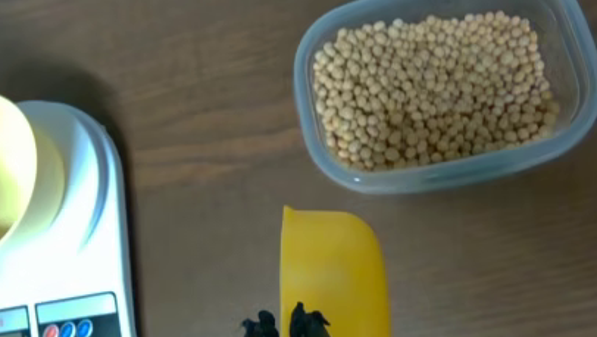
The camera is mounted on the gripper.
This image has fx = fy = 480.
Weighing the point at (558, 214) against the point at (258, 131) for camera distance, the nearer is the point at (558, 214).
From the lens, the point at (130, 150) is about 37.9 centimeters away.
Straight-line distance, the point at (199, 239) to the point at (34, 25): 26.4 centimeters.
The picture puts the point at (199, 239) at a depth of 34.9 centimeters.
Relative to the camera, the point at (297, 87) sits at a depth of 28.8 centimeters.
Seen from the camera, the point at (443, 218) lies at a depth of 32.3 centimeters.
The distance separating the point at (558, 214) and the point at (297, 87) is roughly 18.4 centimeters.
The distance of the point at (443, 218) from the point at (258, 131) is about 14.7 centimeters.
